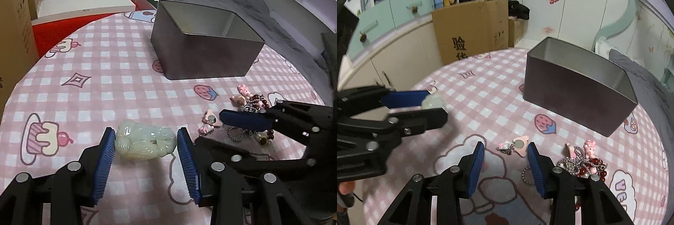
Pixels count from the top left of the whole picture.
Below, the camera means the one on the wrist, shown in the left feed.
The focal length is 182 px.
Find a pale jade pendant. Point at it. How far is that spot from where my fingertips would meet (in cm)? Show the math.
Where the fingertips would meet: at (146, 134), depth ~ 13.1 cm
Pale jade pendant: at (144, 143), depth ~ 11.6 cm
Ahead = object depth - fingertip depth = 11.6 - 13.1 = -1.5 cm
Right of the fingertips ~ -0.1 cm
Down from the fingertips ~ 0.2 cm
Distance = sqrt(ahead**2 + right**2 + down**2) = sqrt((-1.5)**2 + (-0.1)**2 + 0.2**2) = 1.5 cm
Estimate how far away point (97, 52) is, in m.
0.23
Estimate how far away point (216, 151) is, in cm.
13.4
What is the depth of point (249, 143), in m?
0.17
